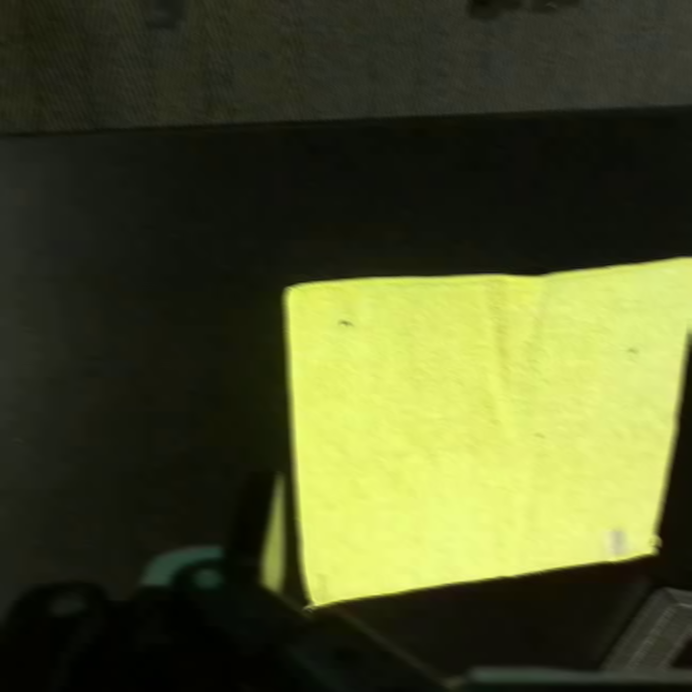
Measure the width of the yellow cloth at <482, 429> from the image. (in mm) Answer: About 363 mm, judging by the image.
